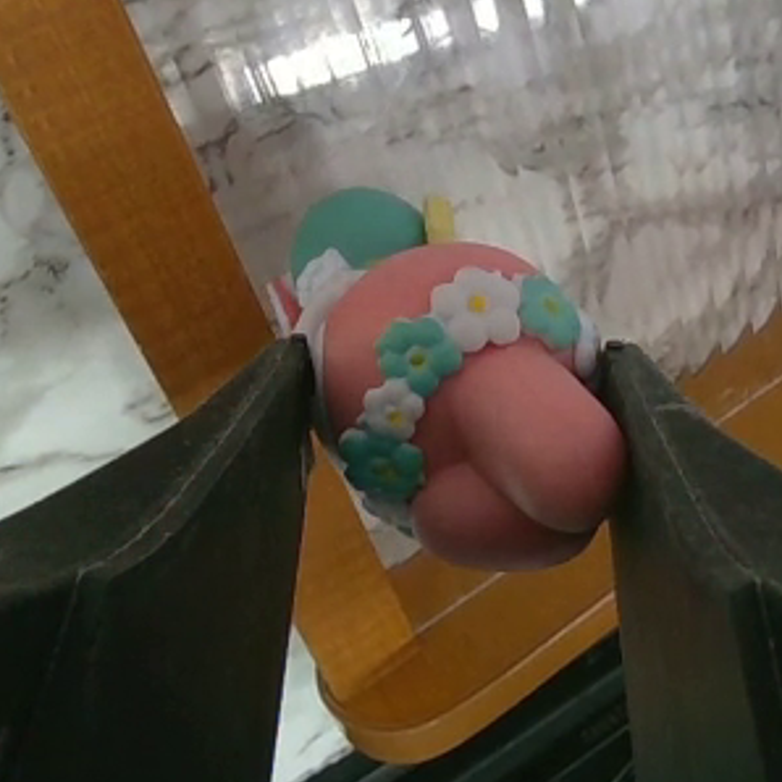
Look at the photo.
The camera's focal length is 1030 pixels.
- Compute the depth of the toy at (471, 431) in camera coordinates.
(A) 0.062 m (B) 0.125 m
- B
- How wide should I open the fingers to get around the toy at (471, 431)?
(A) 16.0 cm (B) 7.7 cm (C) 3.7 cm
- C
